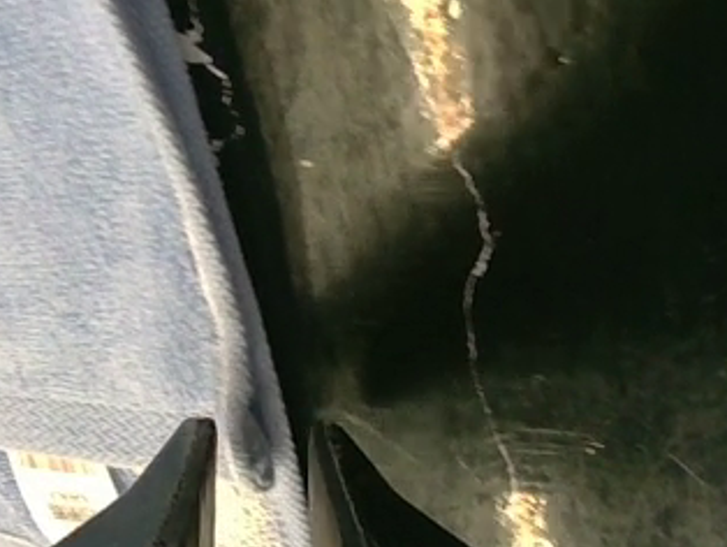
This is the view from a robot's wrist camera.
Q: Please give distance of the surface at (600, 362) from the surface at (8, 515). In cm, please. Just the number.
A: 15.2
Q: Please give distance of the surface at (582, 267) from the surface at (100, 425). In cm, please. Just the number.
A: 10.0
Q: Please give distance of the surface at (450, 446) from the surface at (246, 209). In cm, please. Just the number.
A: 5.1
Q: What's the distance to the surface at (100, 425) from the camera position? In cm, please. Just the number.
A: 17.4
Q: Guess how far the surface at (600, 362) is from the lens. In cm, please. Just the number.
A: 13.0
